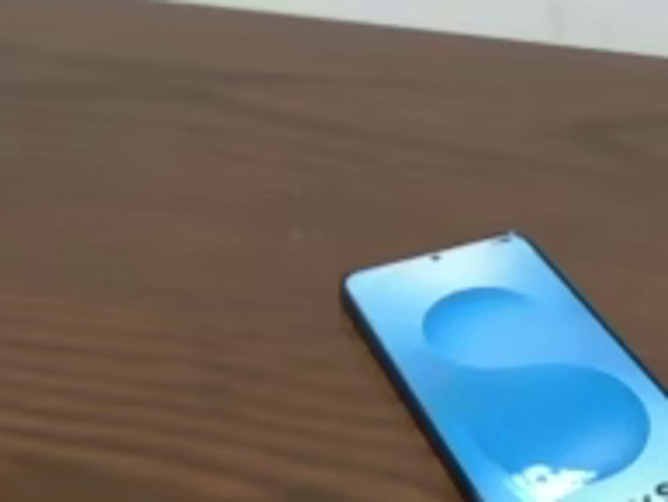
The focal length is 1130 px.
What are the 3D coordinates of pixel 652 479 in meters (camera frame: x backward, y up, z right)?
(-0.318, -0.067, 0.092)

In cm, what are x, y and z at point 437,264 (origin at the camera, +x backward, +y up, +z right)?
(-42.0, -0.5, 3.9)

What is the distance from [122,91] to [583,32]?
23.2 centimetres

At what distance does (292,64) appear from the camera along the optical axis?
587mm

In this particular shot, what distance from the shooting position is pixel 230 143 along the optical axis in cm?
51.8

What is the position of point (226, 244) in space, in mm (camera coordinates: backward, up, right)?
(-451, 3, -37)

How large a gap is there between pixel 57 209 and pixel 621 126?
0.805ft

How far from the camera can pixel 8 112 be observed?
0.549m

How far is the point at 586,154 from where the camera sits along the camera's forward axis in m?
0.499

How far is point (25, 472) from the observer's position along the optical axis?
0.355 meters

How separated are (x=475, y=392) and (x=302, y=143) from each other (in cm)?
19.2

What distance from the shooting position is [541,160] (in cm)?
49.7

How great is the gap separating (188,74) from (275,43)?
0.054 m

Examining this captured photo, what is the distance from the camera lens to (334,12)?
0.628 metres

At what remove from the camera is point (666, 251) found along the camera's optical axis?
0.431 meters

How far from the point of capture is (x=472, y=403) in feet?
1.160
